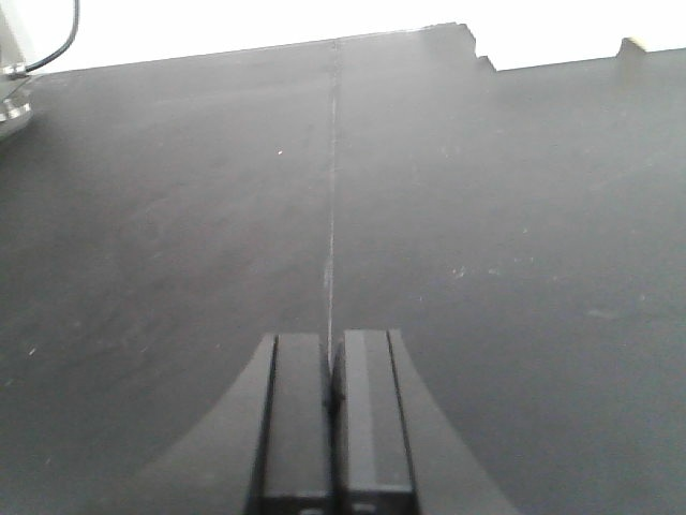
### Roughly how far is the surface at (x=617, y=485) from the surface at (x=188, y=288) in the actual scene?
approximately 26.0 cm

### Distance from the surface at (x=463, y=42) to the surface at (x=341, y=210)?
approximately 38.2 cm

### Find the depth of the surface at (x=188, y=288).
approximately 35.1 cm

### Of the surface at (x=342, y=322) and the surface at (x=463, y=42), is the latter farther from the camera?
yes

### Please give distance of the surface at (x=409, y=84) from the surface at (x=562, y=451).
approximately 44.2 cm

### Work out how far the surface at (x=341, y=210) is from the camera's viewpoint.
approximately 40.2 cm

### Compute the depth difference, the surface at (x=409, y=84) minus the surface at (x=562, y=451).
approximately 35.7 cm

